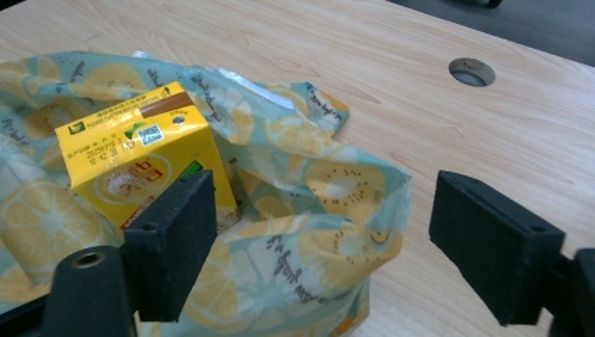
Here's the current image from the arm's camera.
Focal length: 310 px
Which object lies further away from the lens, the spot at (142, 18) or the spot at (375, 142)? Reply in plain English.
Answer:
The farther one is the spot at (142, 18).
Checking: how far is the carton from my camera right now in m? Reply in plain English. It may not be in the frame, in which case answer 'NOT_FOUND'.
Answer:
The camera is 0.136 m from the carton.
